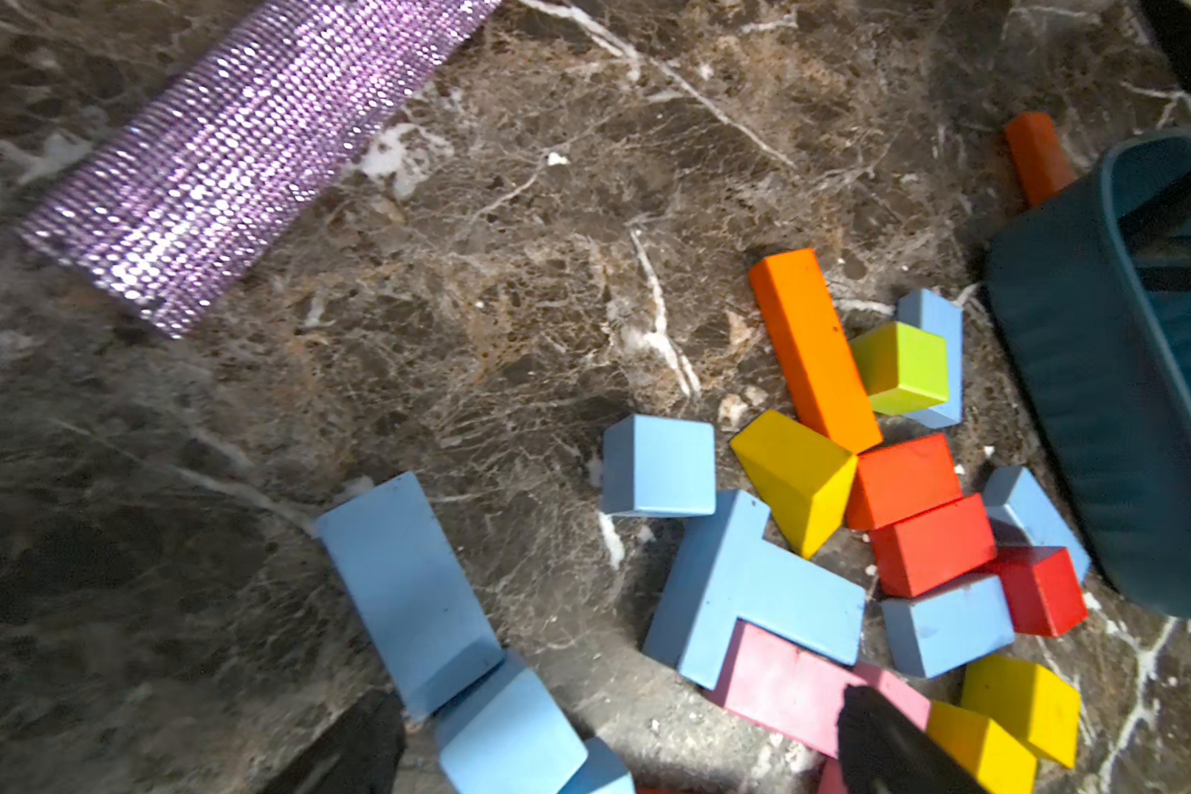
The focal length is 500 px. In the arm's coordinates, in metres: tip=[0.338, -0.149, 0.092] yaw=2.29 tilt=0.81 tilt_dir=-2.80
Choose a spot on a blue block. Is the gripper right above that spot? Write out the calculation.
Blue block: at (390, 552)
Where the gripper would land: (528, 653)
Gap right in the image ~ -0.045 m
Gap up in the image ~ 0.029 m
Image right, in the arm's axes = (cos(yaw), sin(yaw)) = (cos(2.29), sin(2.29)) = (-0.659, 0.752)
Image up, in the arm's axes = (-sin(yaw), cos(yaw)) = (-0.752, -0.659)
Move = gap right * image right + gap up * image up = -0.045 * (-0.659, 0.752) + 0.029 * (-0.752, -0.659) = (0.008, -0.053) m
New position = tip + move = (0.338, -0.149) + (0.008, -0.053) = (0.346, -0.202) m
Length of the move = sqrt(0.008**2 + (-0.053)**2) = 0.054 m
Lined up (within 0.02 m)? 0.054 >= 0.02, so no
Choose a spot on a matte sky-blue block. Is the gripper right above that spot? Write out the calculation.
Matte sky-blue block: at (509, 743)
Where the gripper would land: (528, 653)
Gap right in the image ~ -0.012 m
Gap up in the image ~ -0.016 m
Image right, in the arm's axes = (cos(yaw), sin(yaw)) = (cos(2.29), sin(2.29)) = (-0.659, 0.752)
Image up, in the arm's axes = (-sin(yaw), cos(yaw)) = (-0.752, -0.659)
Move = gap right * image right + gap up * image up = -0.012 * (-0.659, 0.752) + (-0.016) * (-0.752, -0.659) = (0.020, 0.002) m
New position = tip + move = (0.338, -0.149) + (0.020, 0.002) = (0.358, -0.147) m
Length of the move = sqrt(0.020**2 + 0.002**2) = 0.02010 m
Lined up (within 0.02 m)? 0.02010 >= 0.02, so no
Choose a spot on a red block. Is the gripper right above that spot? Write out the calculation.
Red block: at (927, 549)
Where the gripper would land: (528, 653)
Gap right in the image ~ 0.169 m
Gap up in the image ~ 0.032 m
Image right, in the arm's axes = (cos(yaw), sin(yaw)) = (cos(2.29), sin(2.29)) = (-0.659, 0.752)
Image up, in the arm's axes = (-sin(yaw), cos(yaw)) = (-0.752, -0.659)
Move = gap right * image right + gap up * image up = 0.169 * (-0.659, 0.752) + 0.032 * (-0.752, -0.659) = (-0.135, 0.106) m
New position = tip + move = (0.338, -0.149) + (-0.135, 0.106) = (0.203, -0.043) m
Length of the move = sqrt((-0.135)**2 + 0.106**2) = 0.172 m
Lined up (within 0.02 m)? 0.172 >= 0.02, so no
